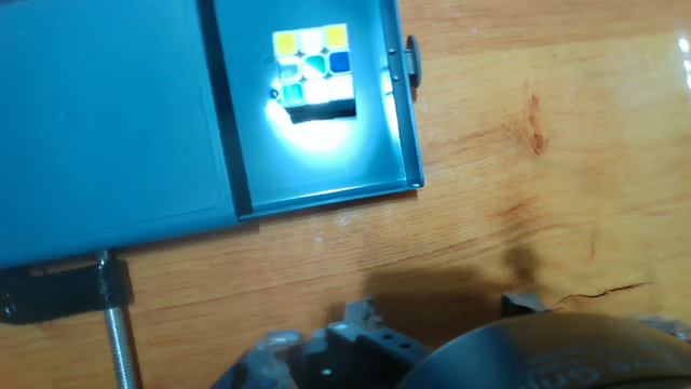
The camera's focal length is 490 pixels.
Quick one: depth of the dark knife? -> not found
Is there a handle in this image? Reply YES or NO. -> YES
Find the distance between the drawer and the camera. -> 42.0 centimetres
